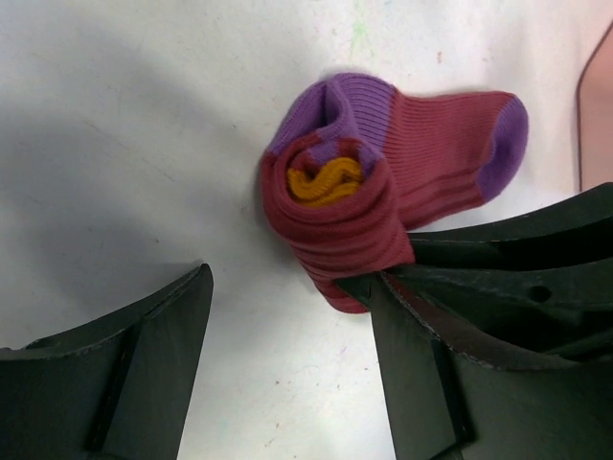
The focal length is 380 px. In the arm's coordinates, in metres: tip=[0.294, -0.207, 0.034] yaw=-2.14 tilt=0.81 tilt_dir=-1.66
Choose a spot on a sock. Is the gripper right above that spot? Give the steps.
Sock: pixel (435, 157)
Where the gripper would land: (253, 250)
Offset right in the image ≈ 0.115 m
Offset up in the image ≈ 0.020 m
Image right, in the arm's axes = (cos(yaw), sin(yaw)) = (cos(-2.14), sin(-2.14)) = (-0.539, -0.842)
Image up, in the arm's axes = (-sin(yaw), cos(yaw)) = (0.842, -0.539)
Move = offset right × image right + offset up × image up = 0.115 × (-0.539, -0.842) + 0.020 × (0.842, -0.539) = (-0.045, -0.108) m
New position = tip + move = (0.294, -0.207) + (-0.045, -0.108) = (0.249, -0.315) m
Distance to move = √((-0.045)² + (-0.108)²) = 0.117 m
Lined up (within 0.02 m)? 0.117 ≥ 0.02, so no
